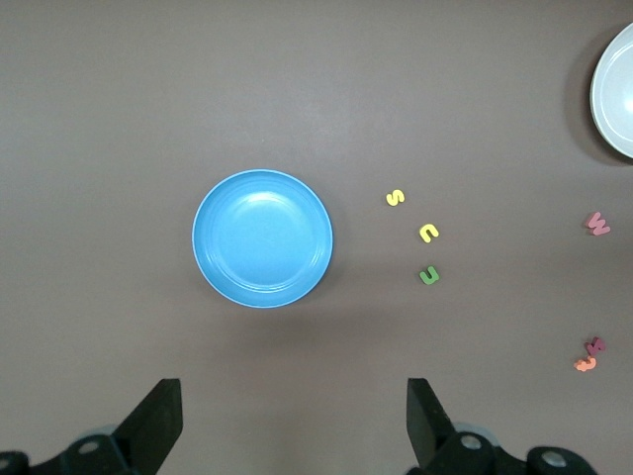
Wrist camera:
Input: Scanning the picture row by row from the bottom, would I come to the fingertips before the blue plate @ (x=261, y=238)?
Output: yes
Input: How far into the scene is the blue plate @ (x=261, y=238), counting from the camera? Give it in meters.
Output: 0.560
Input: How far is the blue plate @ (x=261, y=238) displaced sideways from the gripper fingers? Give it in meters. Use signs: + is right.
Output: -0.075
